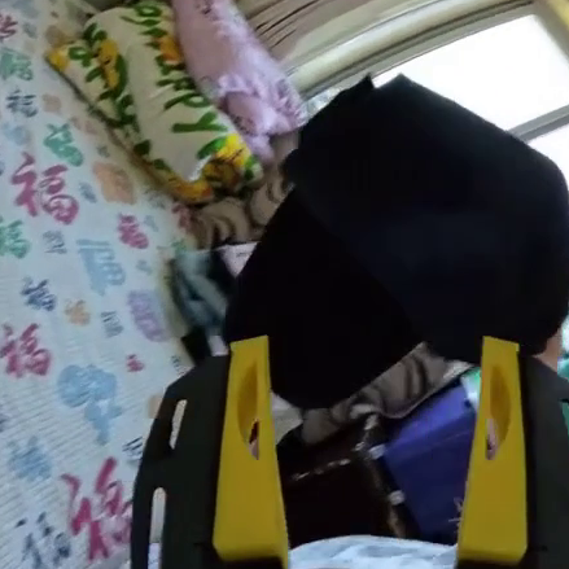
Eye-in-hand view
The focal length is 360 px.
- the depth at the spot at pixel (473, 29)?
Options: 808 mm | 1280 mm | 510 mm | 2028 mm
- 1280 mm
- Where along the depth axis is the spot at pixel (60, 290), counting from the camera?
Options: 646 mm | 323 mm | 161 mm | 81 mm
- 646 mm
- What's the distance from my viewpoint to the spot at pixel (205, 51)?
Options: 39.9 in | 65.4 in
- 39.9 in
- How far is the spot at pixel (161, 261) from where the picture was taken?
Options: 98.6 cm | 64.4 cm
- 98.6 cm
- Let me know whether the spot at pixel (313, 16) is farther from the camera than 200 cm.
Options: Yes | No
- No
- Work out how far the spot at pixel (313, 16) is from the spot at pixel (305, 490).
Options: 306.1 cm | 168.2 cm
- 168.2 cm
